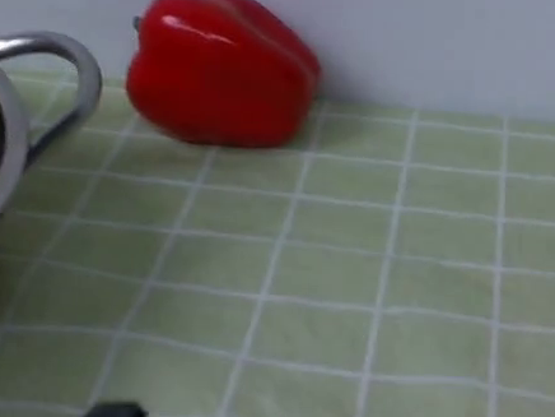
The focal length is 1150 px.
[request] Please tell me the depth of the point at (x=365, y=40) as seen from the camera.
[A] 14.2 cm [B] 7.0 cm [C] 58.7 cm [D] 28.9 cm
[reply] C
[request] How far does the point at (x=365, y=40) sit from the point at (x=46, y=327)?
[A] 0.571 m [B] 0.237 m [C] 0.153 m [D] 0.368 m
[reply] B
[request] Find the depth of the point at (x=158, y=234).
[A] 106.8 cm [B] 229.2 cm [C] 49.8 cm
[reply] C
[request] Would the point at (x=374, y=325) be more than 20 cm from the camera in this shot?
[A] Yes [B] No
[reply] A
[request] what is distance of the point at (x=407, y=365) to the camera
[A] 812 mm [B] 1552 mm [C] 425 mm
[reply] C
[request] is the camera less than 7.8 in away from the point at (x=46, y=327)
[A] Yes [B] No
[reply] B
